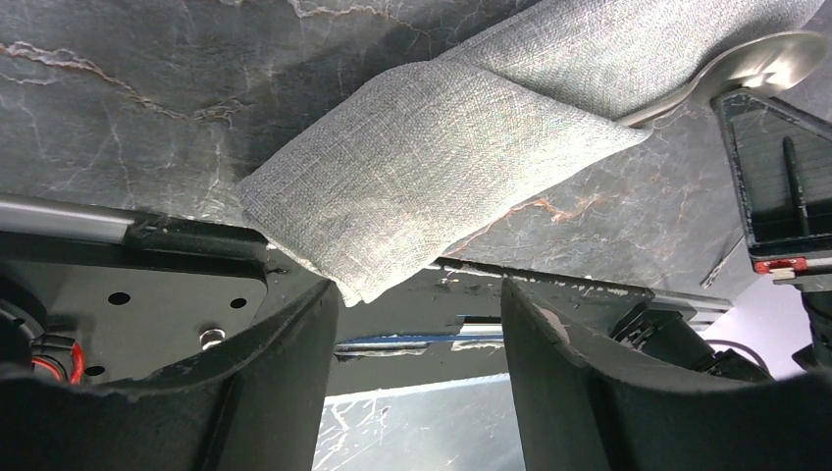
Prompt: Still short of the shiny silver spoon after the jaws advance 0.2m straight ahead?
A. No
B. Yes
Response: A

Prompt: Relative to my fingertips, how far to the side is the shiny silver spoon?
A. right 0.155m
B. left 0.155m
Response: A

